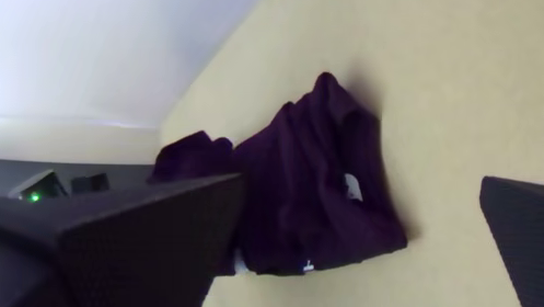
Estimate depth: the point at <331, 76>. 35.5 centimeters
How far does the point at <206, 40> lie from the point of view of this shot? 84.2 centimeters
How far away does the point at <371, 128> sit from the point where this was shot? 35.1 centimeters
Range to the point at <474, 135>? 26.4 centimeters
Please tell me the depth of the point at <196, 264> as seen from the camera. 8.3 centimeters
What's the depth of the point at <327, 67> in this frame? 41.0 centimeters
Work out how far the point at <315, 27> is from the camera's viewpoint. 42.7 centimeters
